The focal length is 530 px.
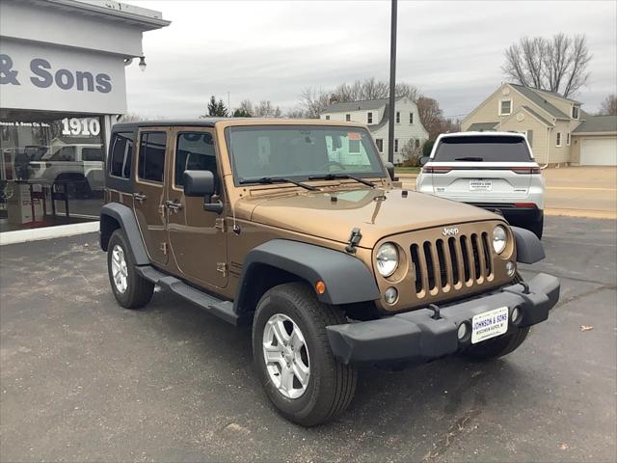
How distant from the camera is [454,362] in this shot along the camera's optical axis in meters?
4.16

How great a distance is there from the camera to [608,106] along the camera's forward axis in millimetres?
77750

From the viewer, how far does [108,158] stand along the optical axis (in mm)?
5965

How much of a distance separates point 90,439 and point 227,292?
1.30 metres

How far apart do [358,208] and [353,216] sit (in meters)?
0.24

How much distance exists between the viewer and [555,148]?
42.2 m

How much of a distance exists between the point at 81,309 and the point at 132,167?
1.66 meters

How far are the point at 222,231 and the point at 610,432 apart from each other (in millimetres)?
2800

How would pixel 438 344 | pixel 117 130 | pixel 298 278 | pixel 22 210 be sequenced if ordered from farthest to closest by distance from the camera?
pixel 22 210, pixel 117 130, pixel 298 278, pixel 438 344

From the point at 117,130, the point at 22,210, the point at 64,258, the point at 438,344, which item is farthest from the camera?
the point at 22,210

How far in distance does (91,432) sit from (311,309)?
1.55 meters

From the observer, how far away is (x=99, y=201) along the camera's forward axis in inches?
448

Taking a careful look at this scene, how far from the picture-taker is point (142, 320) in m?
5.25

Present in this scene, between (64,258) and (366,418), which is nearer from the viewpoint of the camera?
(366,418)

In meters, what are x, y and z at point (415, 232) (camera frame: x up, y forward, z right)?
(-0.01, 3.01, 0.61)

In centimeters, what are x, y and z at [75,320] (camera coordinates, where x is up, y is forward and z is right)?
(-89, 530, -233)

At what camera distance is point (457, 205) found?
3648 millimetres

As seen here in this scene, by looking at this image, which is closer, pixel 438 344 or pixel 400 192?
pixel 438 344

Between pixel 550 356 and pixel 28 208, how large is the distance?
982 cm

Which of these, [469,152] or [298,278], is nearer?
[298,278]

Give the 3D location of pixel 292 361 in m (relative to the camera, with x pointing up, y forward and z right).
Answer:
(-0.79, 3.21, -0.10)

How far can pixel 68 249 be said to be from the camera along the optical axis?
911cm

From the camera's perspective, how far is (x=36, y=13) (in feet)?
30.3
